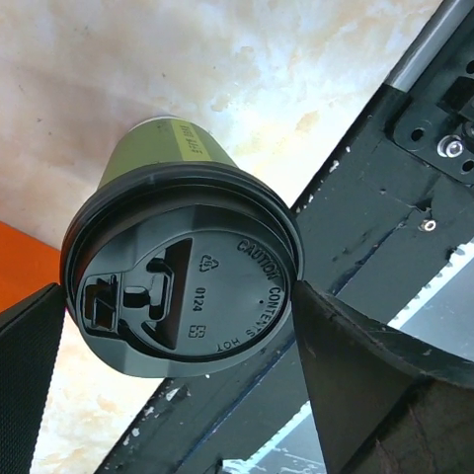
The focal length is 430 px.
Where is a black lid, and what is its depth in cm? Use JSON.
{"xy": [181, 264], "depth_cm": 13.3}
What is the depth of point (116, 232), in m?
0.128
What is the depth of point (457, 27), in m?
0.215
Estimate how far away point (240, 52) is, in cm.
21.9
